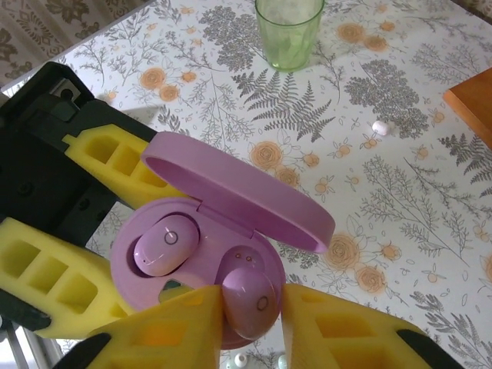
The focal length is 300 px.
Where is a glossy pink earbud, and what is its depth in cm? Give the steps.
Pixel: (250, 298)
Opposite edges: (235, 270), (263, 333)
Size in pixels = sqrt((263 - 235)**2 + (333 - 270)**2) = 69 px
Physical size ~ 2.0 cm
Depth = focal length * physical size / size in pixels = 300 * 2.0 / 69 = 8.7 cm
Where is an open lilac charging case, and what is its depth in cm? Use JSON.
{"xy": [201, 249], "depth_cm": 9.9}
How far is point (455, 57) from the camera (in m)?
0.416
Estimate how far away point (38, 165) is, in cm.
12.5
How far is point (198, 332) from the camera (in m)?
0.064
